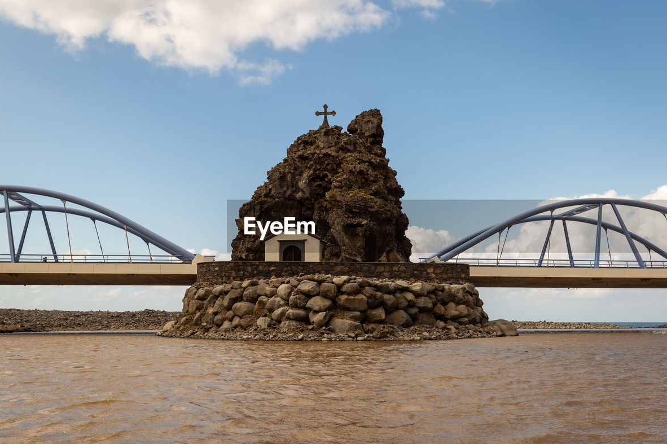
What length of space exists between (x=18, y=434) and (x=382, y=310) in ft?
69.4

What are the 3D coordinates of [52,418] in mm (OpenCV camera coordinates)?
(-3605, 2522, 6594)

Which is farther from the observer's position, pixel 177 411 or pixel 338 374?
pixel 338 374

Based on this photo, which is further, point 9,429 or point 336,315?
point 336,315

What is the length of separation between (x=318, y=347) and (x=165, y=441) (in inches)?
594

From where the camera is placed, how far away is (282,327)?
1005 inches

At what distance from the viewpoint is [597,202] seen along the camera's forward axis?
46.8m

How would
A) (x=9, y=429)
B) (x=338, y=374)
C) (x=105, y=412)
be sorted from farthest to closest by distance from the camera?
(x=338, y=374) > (x=105, y=412) > (x=9, y=429)

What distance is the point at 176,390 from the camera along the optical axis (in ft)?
30.0

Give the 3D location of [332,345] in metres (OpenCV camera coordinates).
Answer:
(-0.03, 5.11, 21.21)

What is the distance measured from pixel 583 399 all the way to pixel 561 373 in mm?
3662

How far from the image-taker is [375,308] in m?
26.1

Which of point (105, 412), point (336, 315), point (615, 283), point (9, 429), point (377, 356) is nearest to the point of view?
point (9, 429)

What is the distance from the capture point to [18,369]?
12615 mm

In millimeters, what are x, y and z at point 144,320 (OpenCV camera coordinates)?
(-22497, 11741, 61080)

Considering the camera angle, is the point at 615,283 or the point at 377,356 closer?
the point at 377,356

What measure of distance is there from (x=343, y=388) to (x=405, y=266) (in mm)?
21075

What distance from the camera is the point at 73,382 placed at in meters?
10.0

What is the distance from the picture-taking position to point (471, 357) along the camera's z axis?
49.8 ft

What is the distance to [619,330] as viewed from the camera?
155ft

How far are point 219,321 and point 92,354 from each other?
11.2 meters

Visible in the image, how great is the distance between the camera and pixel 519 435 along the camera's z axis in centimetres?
561

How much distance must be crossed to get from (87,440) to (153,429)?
29.6 inches
